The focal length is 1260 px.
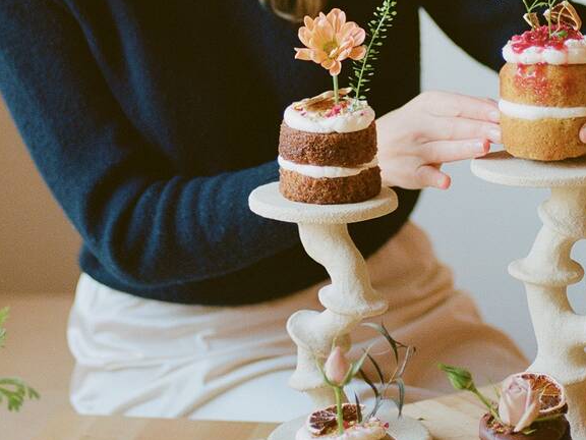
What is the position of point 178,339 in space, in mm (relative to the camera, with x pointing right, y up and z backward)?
(-137, -144, -1539)

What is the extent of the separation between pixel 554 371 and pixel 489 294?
167 cm

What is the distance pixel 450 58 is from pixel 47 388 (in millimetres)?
1060

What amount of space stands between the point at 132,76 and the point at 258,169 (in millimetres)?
220

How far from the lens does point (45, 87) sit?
1.41m

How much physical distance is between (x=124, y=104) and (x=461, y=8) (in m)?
0.44

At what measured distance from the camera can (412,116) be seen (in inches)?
45.4

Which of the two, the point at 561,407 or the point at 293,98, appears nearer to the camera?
the point at 561,407

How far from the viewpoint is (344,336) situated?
3.70 ft

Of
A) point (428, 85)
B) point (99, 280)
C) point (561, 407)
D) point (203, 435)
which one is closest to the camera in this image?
point (561, 407)

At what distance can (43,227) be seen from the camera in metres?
3.01

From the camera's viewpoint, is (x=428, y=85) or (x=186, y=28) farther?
(x=428, y=85)

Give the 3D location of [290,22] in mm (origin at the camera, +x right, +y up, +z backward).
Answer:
(-3, 234, -1500)

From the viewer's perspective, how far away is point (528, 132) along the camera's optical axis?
1016 mm

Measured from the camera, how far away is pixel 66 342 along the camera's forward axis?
2556mm

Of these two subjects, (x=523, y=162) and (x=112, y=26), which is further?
(x=112, y=26)

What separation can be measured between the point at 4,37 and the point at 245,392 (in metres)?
0.48

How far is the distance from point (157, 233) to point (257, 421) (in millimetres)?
233

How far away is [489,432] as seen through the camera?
38.1 inches

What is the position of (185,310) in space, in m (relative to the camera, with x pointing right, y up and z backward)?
(-0.13, -0.11, -1.53)

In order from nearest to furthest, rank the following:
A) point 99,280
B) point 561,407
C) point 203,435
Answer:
1. point 561,407
2. point 203,435
3. point 99,280

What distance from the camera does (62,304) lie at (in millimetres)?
2828

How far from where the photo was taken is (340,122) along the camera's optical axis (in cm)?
101
